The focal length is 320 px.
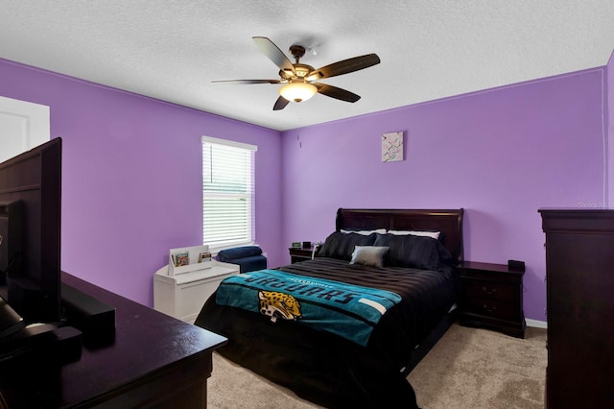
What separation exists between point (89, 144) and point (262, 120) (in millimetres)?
2228

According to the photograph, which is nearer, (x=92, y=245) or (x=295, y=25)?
(x=295, y=25)

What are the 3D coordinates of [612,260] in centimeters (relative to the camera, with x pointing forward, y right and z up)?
(113, 109, -20)

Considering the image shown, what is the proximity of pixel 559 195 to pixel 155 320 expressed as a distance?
363 centimetres

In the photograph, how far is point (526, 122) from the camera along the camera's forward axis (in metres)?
3.28

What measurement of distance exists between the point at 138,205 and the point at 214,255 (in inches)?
46.9

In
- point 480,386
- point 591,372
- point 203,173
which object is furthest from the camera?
point 203,173

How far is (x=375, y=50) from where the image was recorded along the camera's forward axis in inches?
102

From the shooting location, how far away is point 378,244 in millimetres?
3658

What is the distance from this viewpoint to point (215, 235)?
439 cm

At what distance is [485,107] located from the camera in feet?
11.5

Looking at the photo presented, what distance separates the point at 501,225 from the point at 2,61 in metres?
4.91

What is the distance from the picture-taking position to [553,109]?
3139 mm

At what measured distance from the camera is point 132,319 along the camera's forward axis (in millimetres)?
1074

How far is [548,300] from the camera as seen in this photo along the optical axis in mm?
1249

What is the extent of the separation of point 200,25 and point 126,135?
70.1 inches

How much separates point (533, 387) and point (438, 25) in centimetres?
258

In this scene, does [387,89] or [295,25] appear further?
[387,89]

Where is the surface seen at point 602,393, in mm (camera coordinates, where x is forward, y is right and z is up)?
(1159, 1074, -686)

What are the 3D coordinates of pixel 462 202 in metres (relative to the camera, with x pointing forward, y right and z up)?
(3.65, 1.79, 0.03)

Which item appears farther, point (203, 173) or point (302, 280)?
point (203, 173)

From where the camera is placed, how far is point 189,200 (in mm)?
4035

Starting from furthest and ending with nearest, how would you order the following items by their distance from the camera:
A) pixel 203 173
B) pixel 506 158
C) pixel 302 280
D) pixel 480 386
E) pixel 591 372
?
pixel 203 173
pixel 506 158
pixel 302 280
pixel 480 386
pixel 591 372
